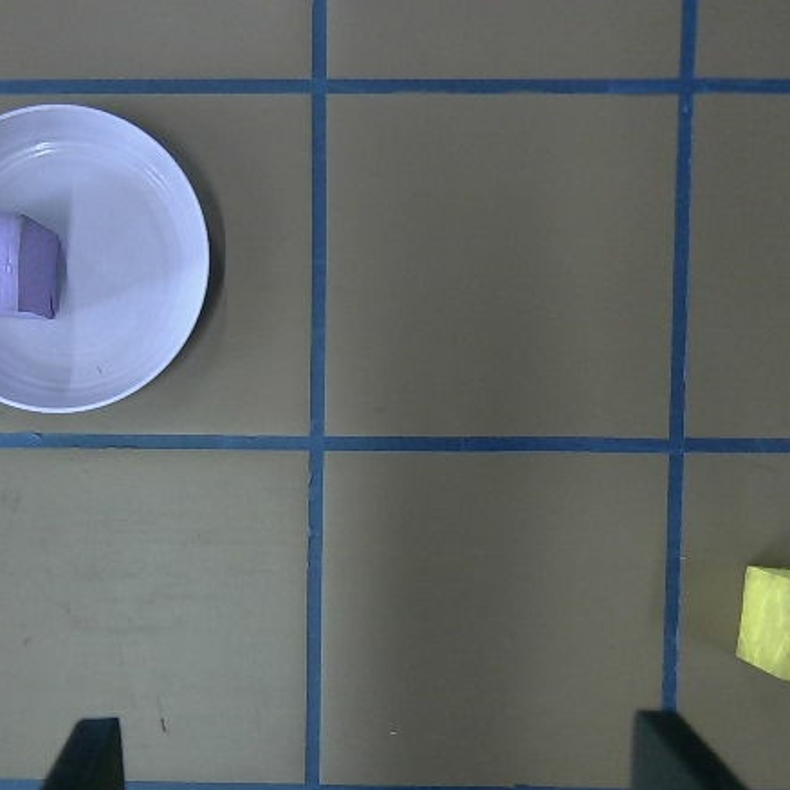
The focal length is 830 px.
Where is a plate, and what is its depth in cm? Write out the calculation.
Pixel: (78, 170)
Edges: (56, 105), (56, 412)
Span in the image = 412 - 105 = 307 px
Actual span: about 19.9 cm
Distance = focal length * actual span / span in the image = 830 * 19.9 / 307 = 53.8 cm
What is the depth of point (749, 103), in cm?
54.8
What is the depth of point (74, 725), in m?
0.57
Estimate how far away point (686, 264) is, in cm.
55.2
